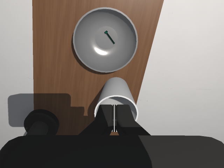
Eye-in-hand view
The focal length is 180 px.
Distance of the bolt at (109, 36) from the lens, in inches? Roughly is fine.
Its depth is about 15 in.
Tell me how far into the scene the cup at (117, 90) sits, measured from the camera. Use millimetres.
The cup at (117, 90) sits about 355 mm away.
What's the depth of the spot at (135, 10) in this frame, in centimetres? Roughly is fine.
Estimated at 38 cm.
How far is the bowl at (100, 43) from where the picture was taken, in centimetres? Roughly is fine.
Somewhere near 40 cm.
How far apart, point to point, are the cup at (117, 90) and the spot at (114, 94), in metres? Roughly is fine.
Roughly 0.02 m.
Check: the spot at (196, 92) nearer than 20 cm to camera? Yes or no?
No.
